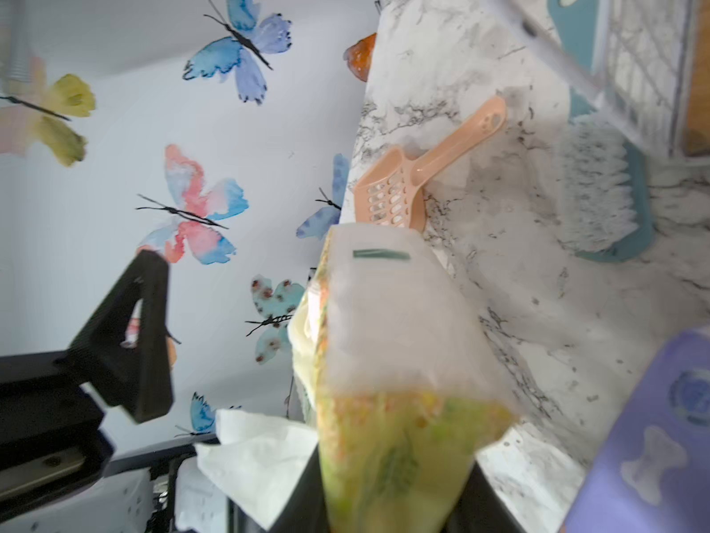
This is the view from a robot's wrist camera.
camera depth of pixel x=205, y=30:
359 mm
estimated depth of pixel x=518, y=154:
188 mm
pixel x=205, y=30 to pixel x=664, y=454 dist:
491 mm
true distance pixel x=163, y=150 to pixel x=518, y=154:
398 mm
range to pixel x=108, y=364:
157 mm
